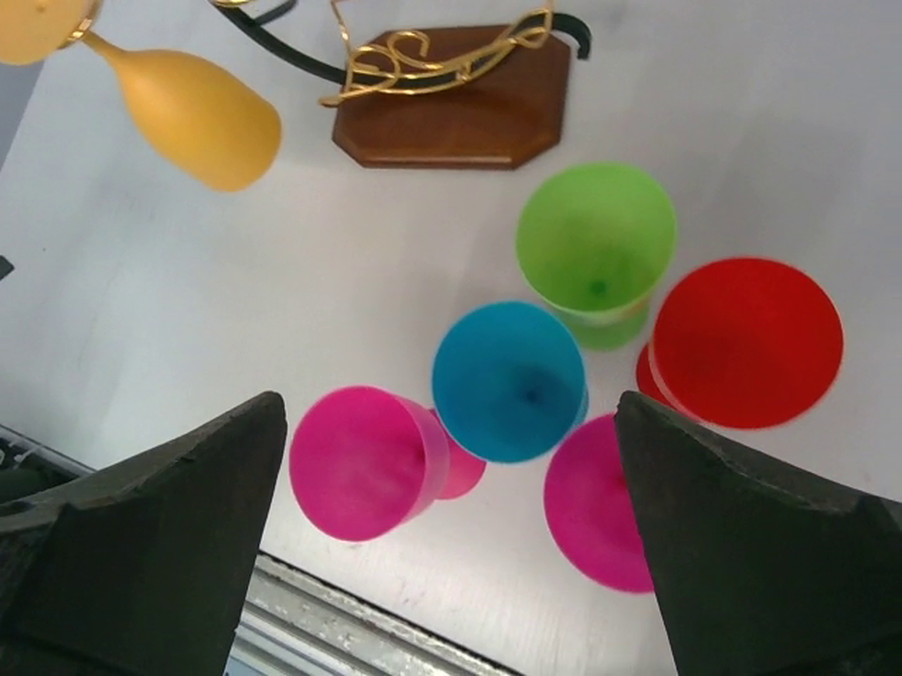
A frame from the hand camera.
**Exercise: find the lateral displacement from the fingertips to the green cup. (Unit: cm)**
8.9 cm to the right

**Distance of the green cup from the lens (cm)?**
approx. 33.6 cm

